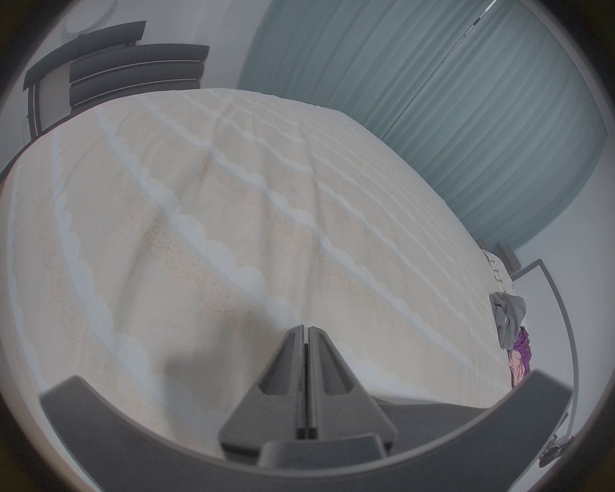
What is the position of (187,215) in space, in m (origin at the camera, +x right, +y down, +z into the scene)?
(-0.086, -0.022, 0.104)

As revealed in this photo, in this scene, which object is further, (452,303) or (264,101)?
(264,101)

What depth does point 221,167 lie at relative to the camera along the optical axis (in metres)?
0.144

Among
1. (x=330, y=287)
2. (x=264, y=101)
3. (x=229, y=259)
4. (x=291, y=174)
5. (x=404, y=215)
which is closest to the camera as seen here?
(x=229, y=259)

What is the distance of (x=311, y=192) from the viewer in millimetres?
185

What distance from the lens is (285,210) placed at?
0.493ft

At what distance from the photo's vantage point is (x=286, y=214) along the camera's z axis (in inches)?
5.84

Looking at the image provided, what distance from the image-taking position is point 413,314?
15.9cm

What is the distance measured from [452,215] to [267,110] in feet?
3.416

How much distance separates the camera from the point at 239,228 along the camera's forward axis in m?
0.119

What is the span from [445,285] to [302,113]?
21.78 inches

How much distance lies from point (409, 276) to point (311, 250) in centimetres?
14.2

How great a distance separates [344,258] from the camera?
15.4cm

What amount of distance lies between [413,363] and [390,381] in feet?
0.130

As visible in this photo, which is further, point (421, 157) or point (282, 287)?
point (421, 157)

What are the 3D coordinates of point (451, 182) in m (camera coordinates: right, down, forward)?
(1.188, -0.523, 1.038)

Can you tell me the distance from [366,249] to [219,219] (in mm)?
146

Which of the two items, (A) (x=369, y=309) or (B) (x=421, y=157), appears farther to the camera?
(B) (x=421, y=157)

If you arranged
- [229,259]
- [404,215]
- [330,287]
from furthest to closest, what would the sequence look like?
1. [404,215]
2. [330,287]
3. [229,259]

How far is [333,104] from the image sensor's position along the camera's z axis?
1126 mm

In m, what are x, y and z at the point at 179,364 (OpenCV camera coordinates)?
(-0.064, 0.060, 0.061)

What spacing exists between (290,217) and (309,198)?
42 mm

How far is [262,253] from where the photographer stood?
0.384 ft
